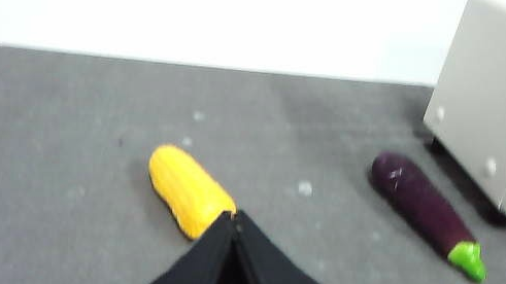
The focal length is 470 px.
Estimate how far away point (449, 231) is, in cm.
42.3
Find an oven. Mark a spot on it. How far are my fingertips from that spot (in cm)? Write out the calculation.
Where the fingertips would meet: pixel (236, 243), depth: about 12.3 cm
Oven: pixel (503, 132), depth: about 46.8 cm
Forward = object depth - fingertip depth = 46.8 - 12.3 = 34.5 cm
Right of the fingertips: about 26.8 cm
Down from the fingertips: about -2.9 cm
Total distance = sqrt(forward^2 + right^2 + down^2) = sqrt(34.5^2 + 26.8^2 + (-2.9)^2) = 43.8 cm
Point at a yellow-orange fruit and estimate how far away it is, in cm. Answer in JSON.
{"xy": [189, 188], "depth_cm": 40.6}
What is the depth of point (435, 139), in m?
0.608
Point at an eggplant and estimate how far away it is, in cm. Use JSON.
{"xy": [423, 211], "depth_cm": 44.8}
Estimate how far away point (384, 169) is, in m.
0.499
